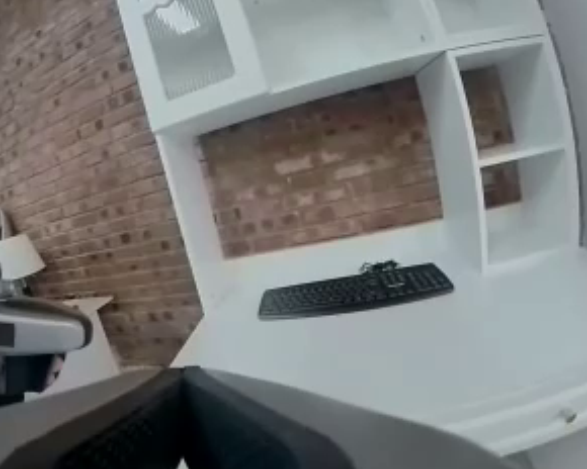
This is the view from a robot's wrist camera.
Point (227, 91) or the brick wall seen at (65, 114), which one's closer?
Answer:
Point (227, 91).
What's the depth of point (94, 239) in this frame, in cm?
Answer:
108.6 cm.
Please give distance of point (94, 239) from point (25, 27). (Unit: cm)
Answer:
108.6 cm.
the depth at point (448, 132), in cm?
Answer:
77.0 cm.
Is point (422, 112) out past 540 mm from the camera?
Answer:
Yes.
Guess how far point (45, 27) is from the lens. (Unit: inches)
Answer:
33.8 in.
